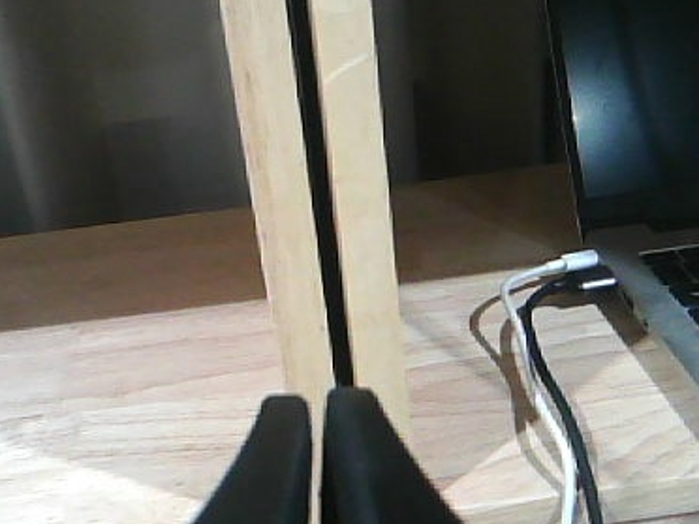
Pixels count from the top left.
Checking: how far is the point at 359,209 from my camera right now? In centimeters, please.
28.9 cm.
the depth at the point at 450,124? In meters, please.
0.667 m.
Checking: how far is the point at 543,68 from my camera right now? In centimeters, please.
65.2 cm.
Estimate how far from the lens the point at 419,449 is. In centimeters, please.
37.7 cm.
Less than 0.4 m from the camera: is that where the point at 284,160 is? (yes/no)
Yes.
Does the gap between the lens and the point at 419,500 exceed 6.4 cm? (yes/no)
Yes.
